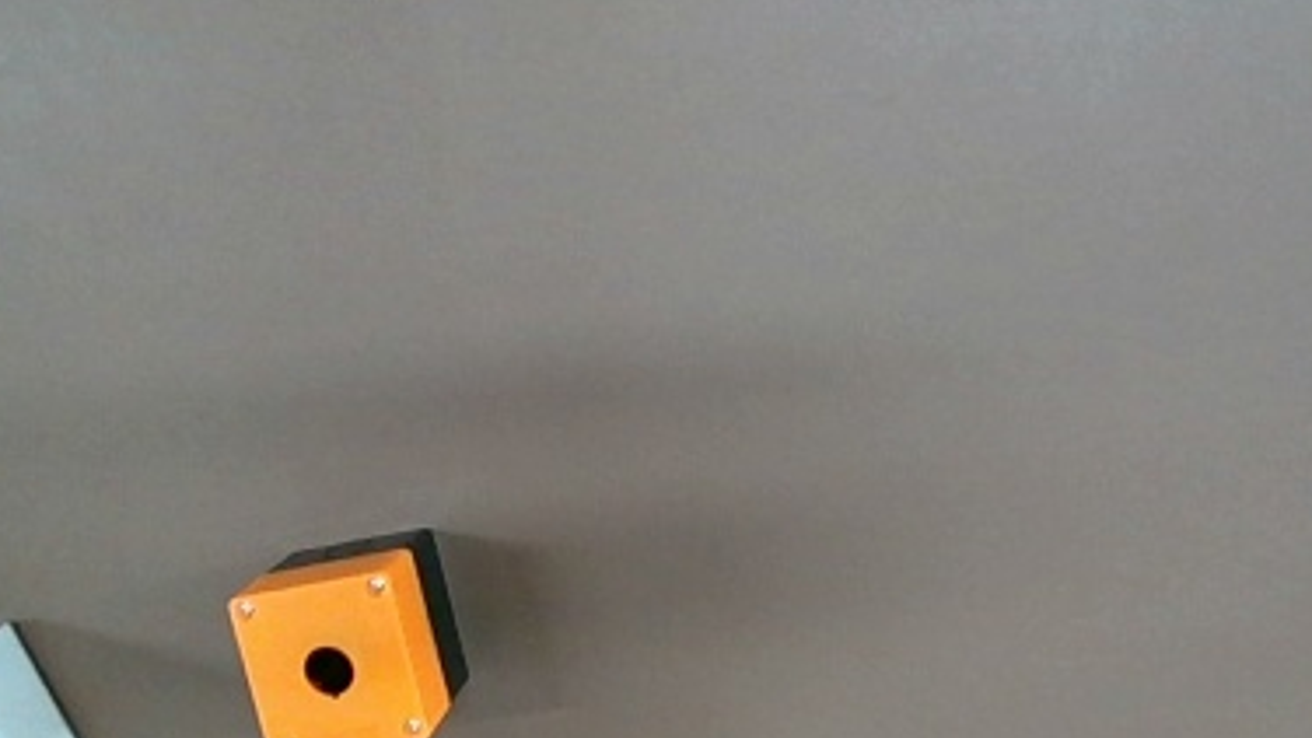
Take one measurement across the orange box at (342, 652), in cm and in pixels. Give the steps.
True span ≈ 8.7 cm
Opposite edges: (247, 675), (451, 626)
Apparent span = sqrt((451 - 247)^2 + (675 - 626)^2) = 210 px
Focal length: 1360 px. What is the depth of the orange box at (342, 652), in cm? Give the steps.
Distance from the camera = focal length * true span / apparent span = 1360 * 8.7 / 210 = 56.3 cm
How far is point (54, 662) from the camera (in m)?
0.65
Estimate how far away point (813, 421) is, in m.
0.62
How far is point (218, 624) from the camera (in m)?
0.64
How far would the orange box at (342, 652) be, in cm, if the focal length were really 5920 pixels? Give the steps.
Distance from the camera = focal length * true span / apparent span = 5920 * 8.7 / 210 = 245.3 cm
